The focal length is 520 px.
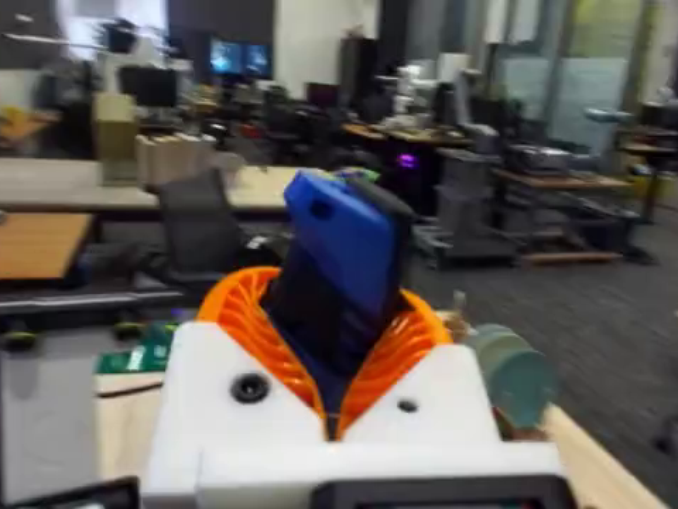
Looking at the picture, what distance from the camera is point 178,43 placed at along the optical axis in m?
6.357

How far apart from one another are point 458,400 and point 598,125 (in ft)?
20.723

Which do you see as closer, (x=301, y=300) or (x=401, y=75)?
(x=301, y=300)

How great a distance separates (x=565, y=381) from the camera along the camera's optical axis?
2.682 meters

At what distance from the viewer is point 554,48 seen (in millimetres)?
5945

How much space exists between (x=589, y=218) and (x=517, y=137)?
3.466 ft

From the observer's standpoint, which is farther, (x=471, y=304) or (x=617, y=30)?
(x=617, y=30)

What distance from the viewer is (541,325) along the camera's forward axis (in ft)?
10.817

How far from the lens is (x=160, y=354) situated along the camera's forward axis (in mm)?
829

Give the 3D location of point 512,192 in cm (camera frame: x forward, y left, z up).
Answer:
(468.8, -155.3, 55.5)

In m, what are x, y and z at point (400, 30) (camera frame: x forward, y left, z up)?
(6.861, -0.814, 2.988)

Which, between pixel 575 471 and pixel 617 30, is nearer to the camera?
pixel 575 471

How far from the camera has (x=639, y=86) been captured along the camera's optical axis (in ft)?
18.380

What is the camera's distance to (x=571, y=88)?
5862 millimetres

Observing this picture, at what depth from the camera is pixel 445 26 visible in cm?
658.4

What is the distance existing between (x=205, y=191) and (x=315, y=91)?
530.7 centimetres

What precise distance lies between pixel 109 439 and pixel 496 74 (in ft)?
21.780
